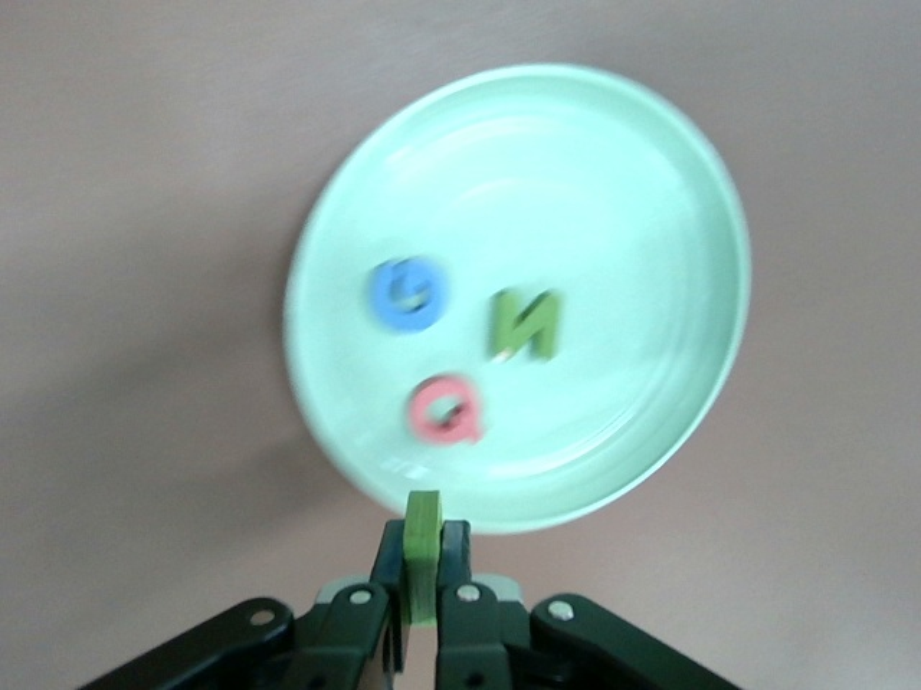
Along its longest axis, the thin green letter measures 3.4 cm.
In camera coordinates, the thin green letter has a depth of 13.6 cm.
